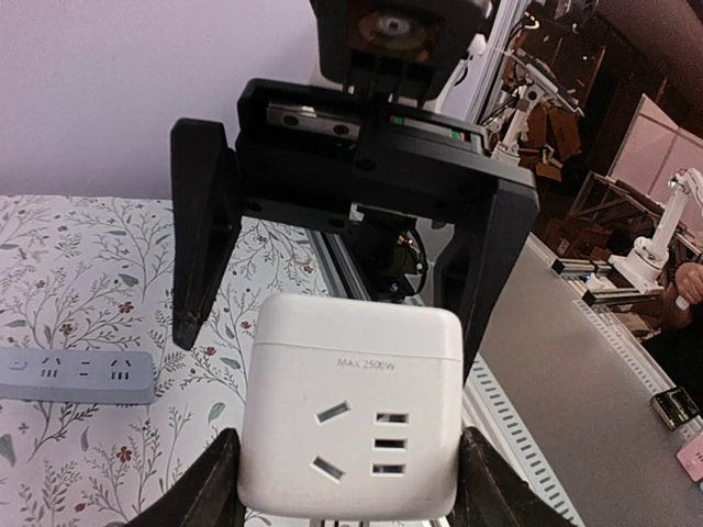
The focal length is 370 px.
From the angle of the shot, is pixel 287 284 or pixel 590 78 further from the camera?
pixel 590 78

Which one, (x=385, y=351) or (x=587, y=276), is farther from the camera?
(x=587, y=276)

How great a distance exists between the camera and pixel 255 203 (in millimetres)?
173

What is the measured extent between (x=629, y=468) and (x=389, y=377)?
1.636ft

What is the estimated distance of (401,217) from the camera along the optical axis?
0.52 m

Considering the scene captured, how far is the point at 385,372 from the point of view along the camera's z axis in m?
0.09

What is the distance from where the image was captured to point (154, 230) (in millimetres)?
506

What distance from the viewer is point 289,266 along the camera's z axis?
0.52 metres

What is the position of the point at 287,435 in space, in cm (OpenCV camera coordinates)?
(-1.4, 4.1, 8.0)

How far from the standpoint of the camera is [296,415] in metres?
0.08

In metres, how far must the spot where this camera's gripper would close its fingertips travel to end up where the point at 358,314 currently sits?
0.04

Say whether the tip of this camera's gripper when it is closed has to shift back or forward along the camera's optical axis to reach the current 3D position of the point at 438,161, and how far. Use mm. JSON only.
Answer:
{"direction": "forward", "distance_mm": 33}

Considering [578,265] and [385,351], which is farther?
[578,265]

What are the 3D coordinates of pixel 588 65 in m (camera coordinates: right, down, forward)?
(2.985, -2.394, 3.589)

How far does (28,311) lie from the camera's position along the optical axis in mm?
314

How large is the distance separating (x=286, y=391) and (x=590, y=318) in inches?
28.83

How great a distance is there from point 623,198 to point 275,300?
386.9 centimetres

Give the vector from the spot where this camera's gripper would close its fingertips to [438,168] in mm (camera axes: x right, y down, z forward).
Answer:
(32, -84, 35)

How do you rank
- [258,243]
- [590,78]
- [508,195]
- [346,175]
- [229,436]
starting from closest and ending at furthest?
1. [229,436]
2. [508,195]
3. [346,175]
4. [258,243]
5. [590,78]

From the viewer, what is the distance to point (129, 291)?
1.289ft

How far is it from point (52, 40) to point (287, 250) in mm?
540

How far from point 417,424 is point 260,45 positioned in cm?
61.0

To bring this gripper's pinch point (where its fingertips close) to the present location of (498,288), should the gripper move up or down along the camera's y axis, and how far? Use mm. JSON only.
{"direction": "up", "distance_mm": 42}

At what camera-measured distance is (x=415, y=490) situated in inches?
3.03

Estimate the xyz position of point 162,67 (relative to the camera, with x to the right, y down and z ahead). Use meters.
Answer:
(-0.302, -0.308, 0.503)

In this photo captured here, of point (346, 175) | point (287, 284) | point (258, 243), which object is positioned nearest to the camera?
point (346, 175)

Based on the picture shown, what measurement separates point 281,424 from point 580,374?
22.05 inches
